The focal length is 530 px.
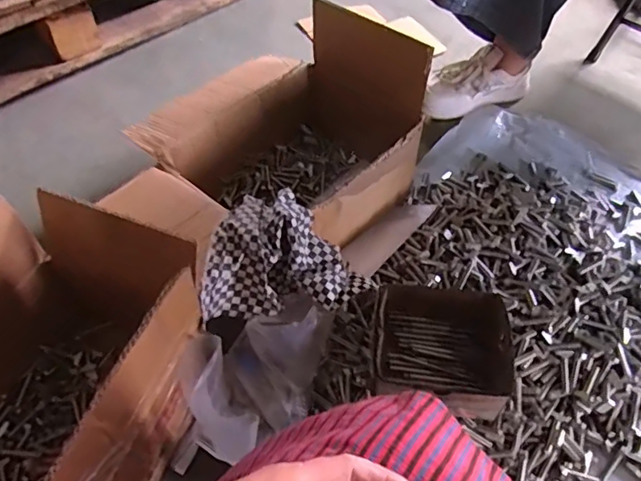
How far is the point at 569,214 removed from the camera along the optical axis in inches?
34.45

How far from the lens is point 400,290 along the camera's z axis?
2.278 feet

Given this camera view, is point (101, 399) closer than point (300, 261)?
Yes

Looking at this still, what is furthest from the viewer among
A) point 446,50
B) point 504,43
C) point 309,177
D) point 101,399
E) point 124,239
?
point 446,50

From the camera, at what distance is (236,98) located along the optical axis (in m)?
0.861

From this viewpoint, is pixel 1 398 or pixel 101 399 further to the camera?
pixel 1 398

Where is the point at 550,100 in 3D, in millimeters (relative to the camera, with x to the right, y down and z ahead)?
(498, -303, 1145)

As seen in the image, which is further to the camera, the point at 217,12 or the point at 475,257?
the point at 217,12

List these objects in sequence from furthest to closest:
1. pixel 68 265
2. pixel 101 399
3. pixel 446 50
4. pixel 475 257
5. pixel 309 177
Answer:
pixel 446 50, pixel 309 177, pixel 475 257, pixel 68 265, pixel 101 399

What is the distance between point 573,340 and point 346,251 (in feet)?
1.125

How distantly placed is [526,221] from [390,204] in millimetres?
217

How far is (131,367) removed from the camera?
0.501 m

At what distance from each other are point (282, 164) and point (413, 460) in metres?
0.665

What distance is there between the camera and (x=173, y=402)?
2.020ft

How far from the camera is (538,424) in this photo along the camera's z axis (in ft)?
2.222

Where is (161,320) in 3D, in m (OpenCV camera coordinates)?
(-0.158, 0.080, 0.524)

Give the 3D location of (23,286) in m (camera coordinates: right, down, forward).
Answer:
(-0.374, 0.059, 0.666)

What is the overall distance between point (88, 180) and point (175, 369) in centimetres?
61.2

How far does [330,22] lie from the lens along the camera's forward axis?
86.4 centimetres

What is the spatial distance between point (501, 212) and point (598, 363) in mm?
263

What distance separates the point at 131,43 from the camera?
48.34 inches

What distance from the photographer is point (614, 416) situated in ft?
2.319

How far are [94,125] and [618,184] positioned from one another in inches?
41.63
